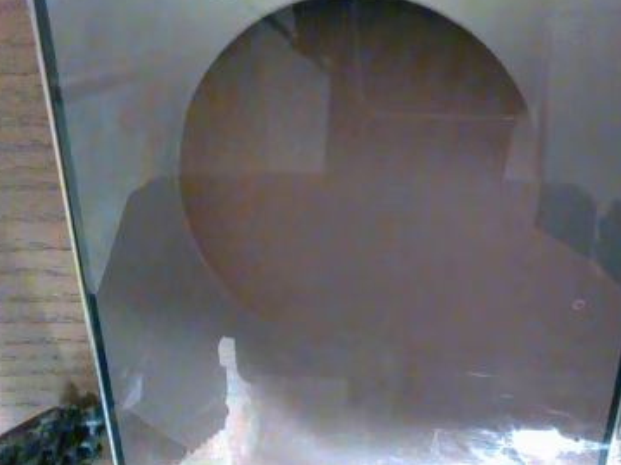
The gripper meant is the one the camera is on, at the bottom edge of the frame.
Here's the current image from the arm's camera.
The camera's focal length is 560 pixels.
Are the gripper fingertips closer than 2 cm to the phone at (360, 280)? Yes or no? No
